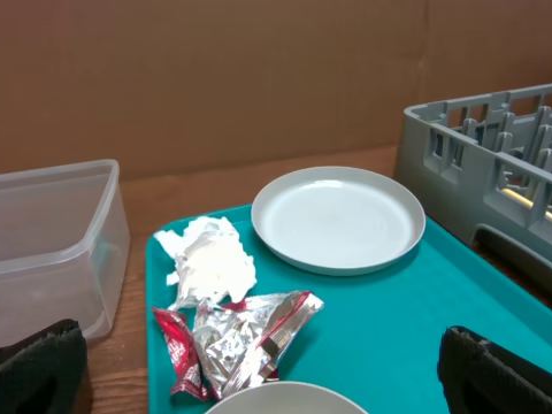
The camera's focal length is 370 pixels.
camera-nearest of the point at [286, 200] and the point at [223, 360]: The point at [223, 360].
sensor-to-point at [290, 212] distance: 0.455 meters.
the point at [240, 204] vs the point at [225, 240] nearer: The point at [225, 240].
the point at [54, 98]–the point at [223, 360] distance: 0.482 meters.
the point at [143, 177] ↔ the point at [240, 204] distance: 0.203 meters.
